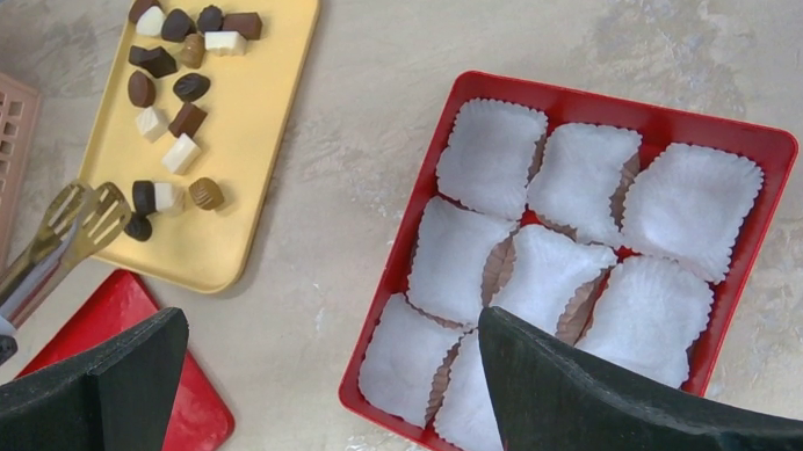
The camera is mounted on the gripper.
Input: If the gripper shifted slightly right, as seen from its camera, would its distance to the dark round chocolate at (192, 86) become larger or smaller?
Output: larger
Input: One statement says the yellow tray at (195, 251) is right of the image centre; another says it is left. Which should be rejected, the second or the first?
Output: the first
